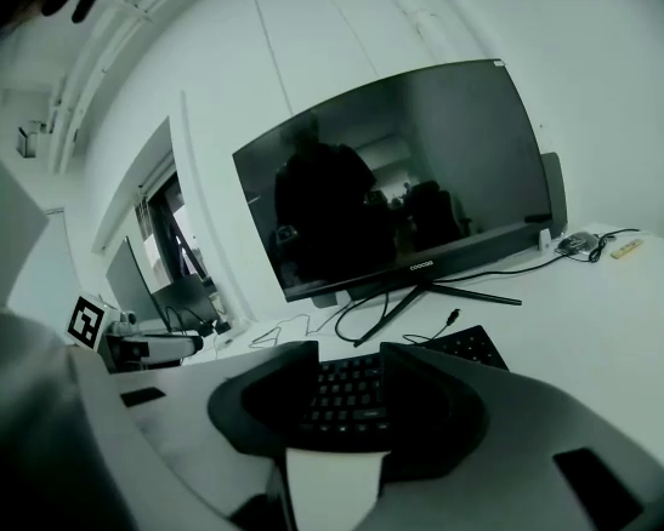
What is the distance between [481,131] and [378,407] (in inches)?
18.24

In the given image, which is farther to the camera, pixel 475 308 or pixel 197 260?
pixel 197 260

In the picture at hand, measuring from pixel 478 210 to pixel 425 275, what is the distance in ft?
0.655

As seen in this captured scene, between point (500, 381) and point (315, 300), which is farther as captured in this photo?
point (315, 300)

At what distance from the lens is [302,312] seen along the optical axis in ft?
2.191

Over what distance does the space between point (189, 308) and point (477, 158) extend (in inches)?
41.80

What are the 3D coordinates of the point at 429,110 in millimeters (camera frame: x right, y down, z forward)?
(166, -272, 235)

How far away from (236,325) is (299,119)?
648mm

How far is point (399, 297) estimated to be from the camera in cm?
45.5

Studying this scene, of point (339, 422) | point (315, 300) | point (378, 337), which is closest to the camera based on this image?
point (339, 422)

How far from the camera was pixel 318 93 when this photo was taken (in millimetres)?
465

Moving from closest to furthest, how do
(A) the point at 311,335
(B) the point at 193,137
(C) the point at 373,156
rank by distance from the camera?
(C) the point at 373,156 < (A) the point at 311,335 < (B) the point at 193,137

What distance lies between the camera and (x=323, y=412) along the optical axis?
209 mm

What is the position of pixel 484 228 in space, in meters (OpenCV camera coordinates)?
(0.283, -0.067, 0.272)

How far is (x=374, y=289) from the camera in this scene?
483 millimetres

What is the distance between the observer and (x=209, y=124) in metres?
0.561

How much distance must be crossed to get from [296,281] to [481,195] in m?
0.413

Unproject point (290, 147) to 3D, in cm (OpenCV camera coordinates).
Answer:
(-8.5, -23.1, 32.0)

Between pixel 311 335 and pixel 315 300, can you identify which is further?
pixel 315 300

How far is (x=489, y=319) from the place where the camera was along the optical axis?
0.254 meters

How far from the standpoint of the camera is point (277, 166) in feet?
1.116

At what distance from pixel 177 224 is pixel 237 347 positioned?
48.14 inches

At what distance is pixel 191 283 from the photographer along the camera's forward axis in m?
0.665
